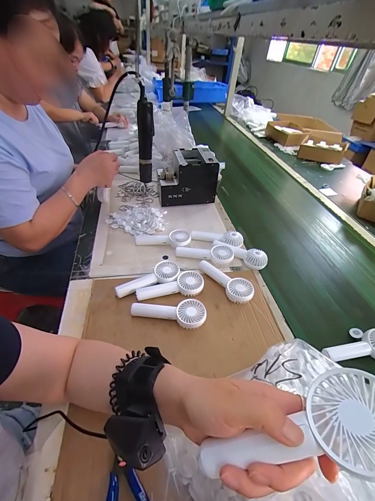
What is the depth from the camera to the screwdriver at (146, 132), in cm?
61.6
